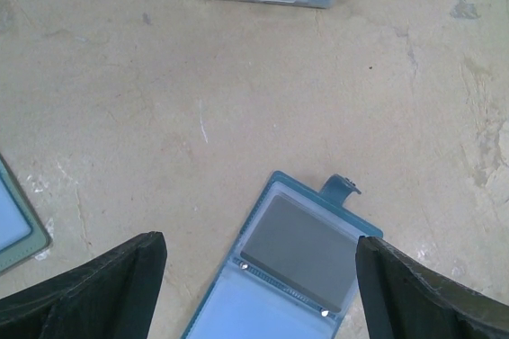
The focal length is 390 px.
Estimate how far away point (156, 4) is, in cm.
32.2
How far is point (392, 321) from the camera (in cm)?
10.5
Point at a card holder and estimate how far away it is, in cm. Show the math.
Pixel: (262, 328)
Edges: (229, 254), (344, 314)
Size in pixels = √((344 - 229)² + (314 - 254)²) = 130 px
Physical size ≈ 10.0 cm
Depth = focal length × physical size / size in pixels = 390 × 10.0 / 130 = 30.0 cm
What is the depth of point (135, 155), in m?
0.297
